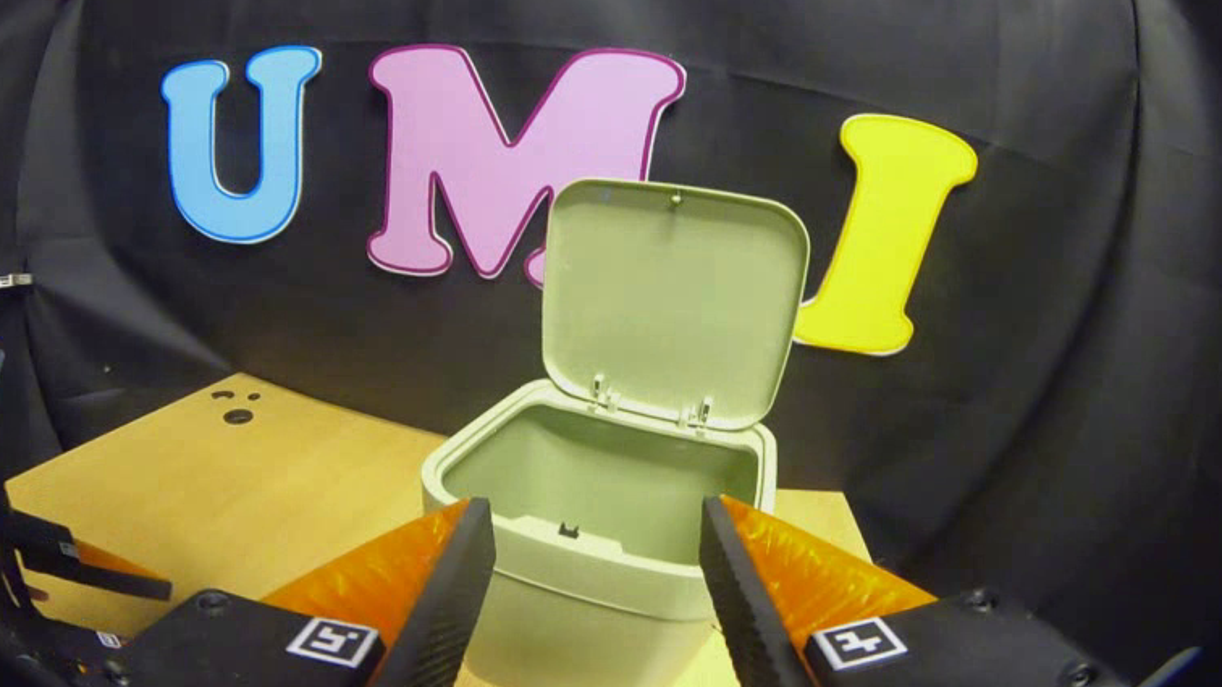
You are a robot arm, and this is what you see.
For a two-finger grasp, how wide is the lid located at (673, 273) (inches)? 7.6
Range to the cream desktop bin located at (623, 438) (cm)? 41.8
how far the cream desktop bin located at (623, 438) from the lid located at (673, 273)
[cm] 16.6
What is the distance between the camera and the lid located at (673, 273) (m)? 0.369
